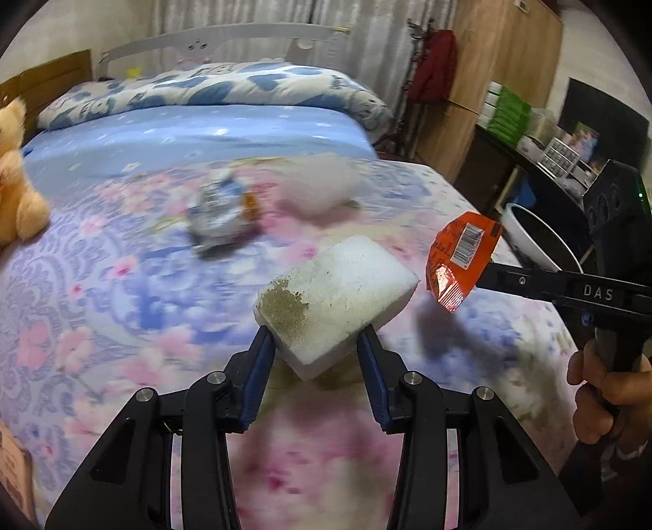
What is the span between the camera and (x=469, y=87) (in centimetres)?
116.7

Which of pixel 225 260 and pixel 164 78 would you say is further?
pixel 164 78

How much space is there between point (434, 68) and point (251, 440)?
2.21 meters

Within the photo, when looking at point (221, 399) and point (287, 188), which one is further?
point (287, 188)

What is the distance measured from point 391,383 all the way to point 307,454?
84mm

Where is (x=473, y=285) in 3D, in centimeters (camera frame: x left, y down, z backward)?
(-10.2, 1.1, -13.7)

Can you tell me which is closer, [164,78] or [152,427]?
[152,427]

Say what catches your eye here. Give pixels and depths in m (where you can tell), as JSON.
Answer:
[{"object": "floral bedspread", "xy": [102, 285], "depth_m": 0.157}, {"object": "wardrobe", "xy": [501, 61]}]

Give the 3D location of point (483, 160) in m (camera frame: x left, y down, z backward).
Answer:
(-1.024, -0.653, -1.158)

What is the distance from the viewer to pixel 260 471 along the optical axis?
0.10 metres

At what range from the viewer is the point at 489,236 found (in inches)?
5.38

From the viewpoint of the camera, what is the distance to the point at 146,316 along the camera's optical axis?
0.494ft

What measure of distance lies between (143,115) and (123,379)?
1.03m

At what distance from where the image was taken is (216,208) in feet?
0.60

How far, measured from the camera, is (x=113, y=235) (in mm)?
195

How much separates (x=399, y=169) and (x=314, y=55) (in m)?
1.39

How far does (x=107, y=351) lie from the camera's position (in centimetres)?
12.5

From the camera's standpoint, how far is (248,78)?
760mm
